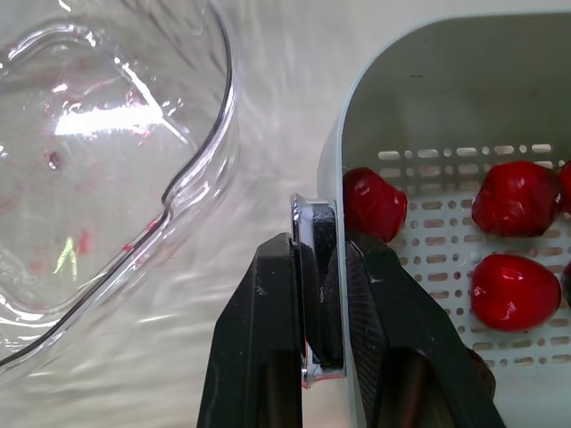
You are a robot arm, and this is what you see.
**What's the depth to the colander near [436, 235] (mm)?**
142 mm

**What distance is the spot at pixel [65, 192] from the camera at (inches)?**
6.5 in

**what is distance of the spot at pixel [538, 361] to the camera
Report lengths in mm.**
140 mm

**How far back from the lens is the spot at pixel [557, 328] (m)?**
0.140 m

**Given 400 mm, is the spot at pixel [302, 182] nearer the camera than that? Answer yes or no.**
Yes

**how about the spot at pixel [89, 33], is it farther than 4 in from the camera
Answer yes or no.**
Yes

